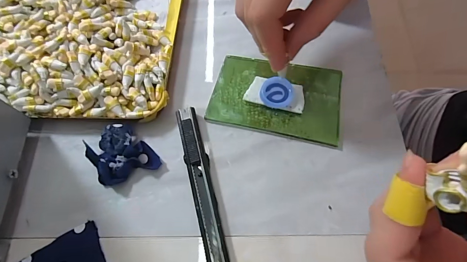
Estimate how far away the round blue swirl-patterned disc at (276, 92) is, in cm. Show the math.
Opposite edges: (259, 92), (293, 92)
Physical span ≈ 2.8 cm
Apparent span = 293 − 259 = 34 px
Focal length ≈ 280 px
Distance = focal length × physical span / apparent span = 280 × 2.8 / 34 = 23.1 cm
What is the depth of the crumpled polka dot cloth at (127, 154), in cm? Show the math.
Opposite edges: (98, 180), (154, 151)
Physical span ≈ 4.8 cm
Apparent span = √((154 − 98)² + (180 − 151)²) = 63 px
Distance = focal length × physical span / apparent span = 280 × 4.8 / 63 = 21.3 cm
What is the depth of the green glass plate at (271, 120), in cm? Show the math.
Opposite edges: (215, 83), (339, 109)
Physical span ≈ 10.5 cm
Apparent span = √((339 − 215)² + (109 − 83)²) = 127 px
Distance = focal length × physical span / apparent span = 280 × 10.5 / 127 = 23.1 cm
